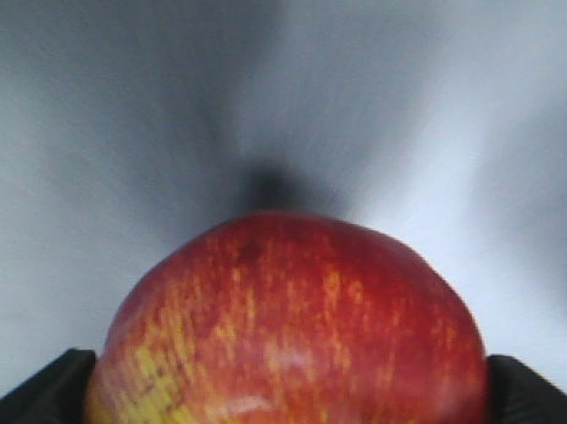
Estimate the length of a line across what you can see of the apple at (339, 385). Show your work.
True span ≈ 7.1 cm
Edges: (89, 385), (487, 385)
Span in the image = 487 − 89 = 398 px
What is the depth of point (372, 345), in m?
0.10
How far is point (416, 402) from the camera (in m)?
0.10
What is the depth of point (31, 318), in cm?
20.7
